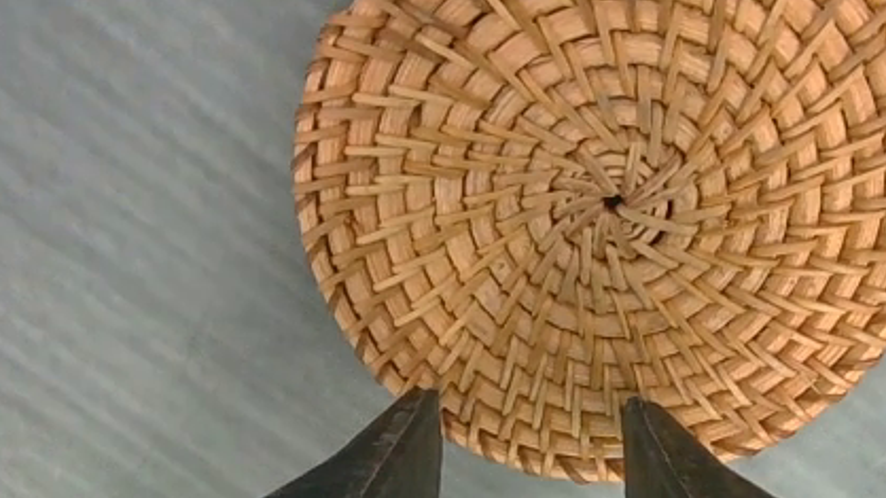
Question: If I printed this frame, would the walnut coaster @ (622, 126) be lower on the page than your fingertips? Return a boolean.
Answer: false

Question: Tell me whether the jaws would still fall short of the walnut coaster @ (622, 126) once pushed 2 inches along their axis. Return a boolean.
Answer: false

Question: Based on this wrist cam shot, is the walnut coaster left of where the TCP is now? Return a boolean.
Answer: false

